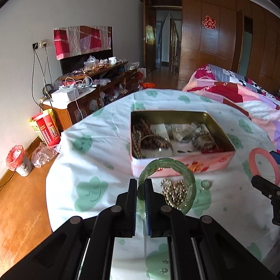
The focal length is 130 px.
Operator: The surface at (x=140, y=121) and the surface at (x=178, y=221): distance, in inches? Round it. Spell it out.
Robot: Ten inches
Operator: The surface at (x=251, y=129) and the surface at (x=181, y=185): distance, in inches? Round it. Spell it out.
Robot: Fourteen inches
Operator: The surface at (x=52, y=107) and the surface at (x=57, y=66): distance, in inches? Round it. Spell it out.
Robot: Twenty inches
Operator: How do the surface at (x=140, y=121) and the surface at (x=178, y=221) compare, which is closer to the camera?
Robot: The surface at (x=178, y=221)
